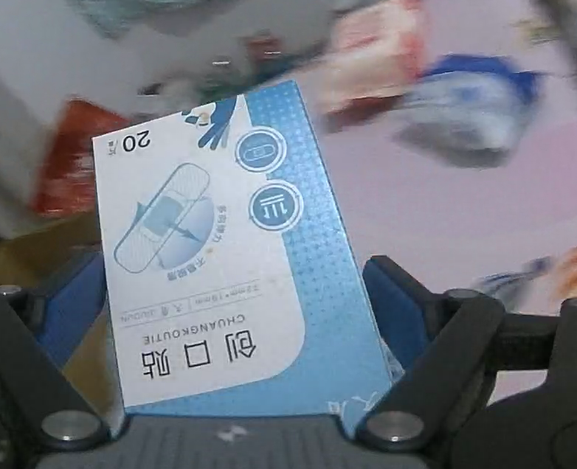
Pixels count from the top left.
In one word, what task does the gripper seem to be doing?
Sorting
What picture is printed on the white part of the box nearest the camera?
It has a drawing of an adhesive bandage over a pale blue circle.
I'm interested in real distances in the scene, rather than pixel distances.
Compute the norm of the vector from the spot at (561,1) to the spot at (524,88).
about 10.5cm
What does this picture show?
A dark gripper holds a blue-and-white box of plasters upside down above a pale pinkish surface with blurry items scattered on it.
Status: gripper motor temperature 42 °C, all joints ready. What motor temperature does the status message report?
The gripper motor temperature is 42 °C.
